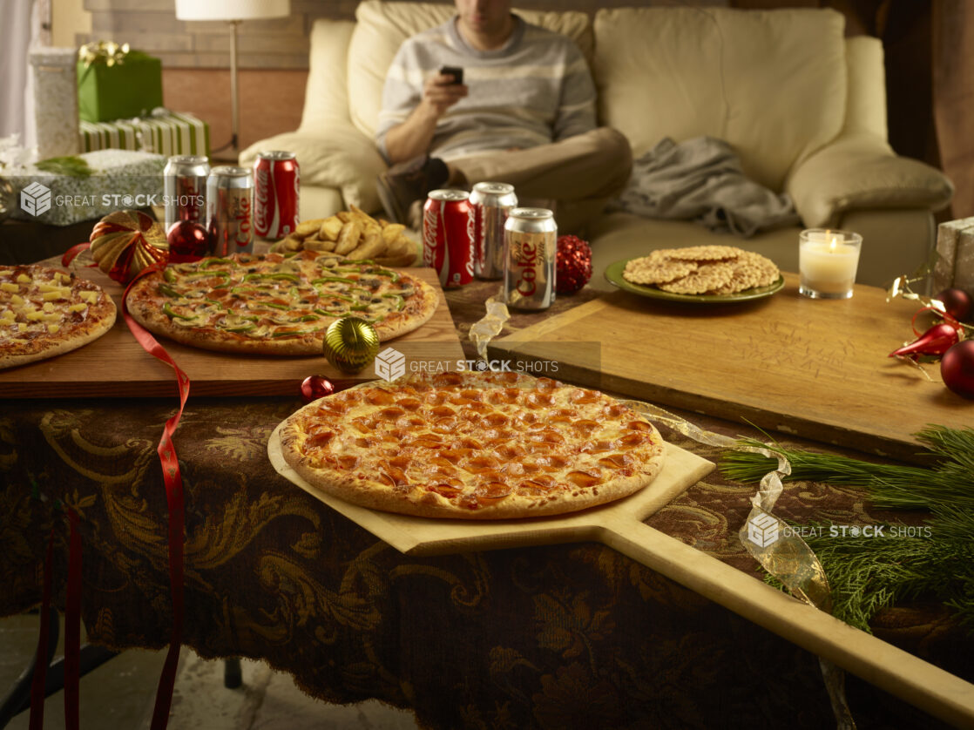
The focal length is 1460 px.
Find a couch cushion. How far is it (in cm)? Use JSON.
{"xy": [725, 80], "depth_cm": 343.2}
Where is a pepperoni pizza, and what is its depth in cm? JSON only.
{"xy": [472, 445], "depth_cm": 150.9}
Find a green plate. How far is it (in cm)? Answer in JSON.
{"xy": [688, 298], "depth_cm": 186.3}
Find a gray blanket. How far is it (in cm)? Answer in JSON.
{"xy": [701, 188], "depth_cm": 319.3}
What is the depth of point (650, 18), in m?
3.51
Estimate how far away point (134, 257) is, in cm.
186.5
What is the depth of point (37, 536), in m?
1.59
